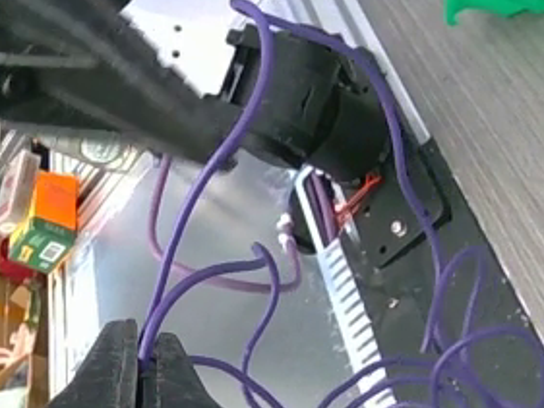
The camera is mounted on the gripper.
1. depth of the spot at (x=333, y=113)
Use m.
approximately 0.545 meters
2. How far does the spot at (x=374, y=318) sit from the spot at (x=333, y=113) in m?
approximately 0.146 meters
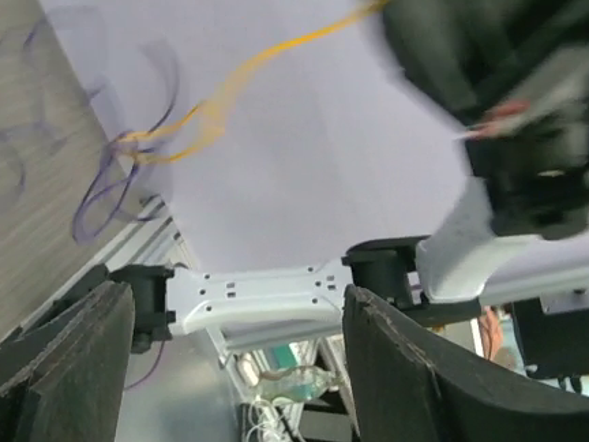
3. depth of the spot at (x=505, y=25)
Use m.
approximately 0.211 meters
4. How far does the spot at (x=62, y=424) sit from the spot at (x=505, y=25) in m?
approximately 0.204 meters
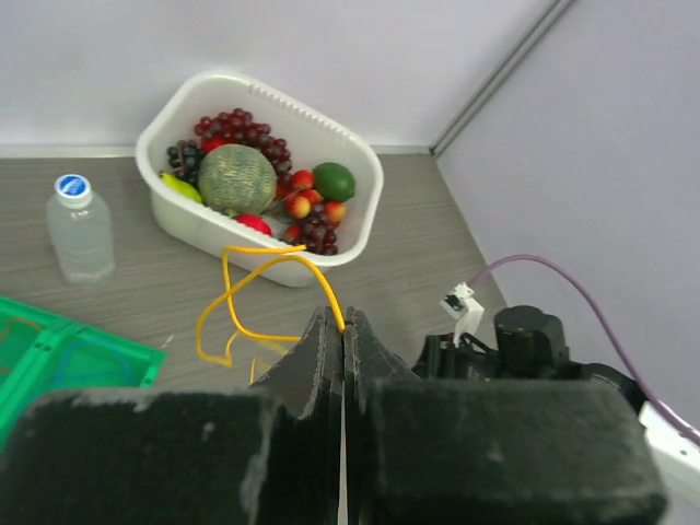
5. depth of the spot at (x=118, y=49)
Use m.
approximately 0.591 meters
6. How far does the spot at (x=118, y=49) sit from the spot at (x=649, y=214) in m?
approximately 0.852 meters
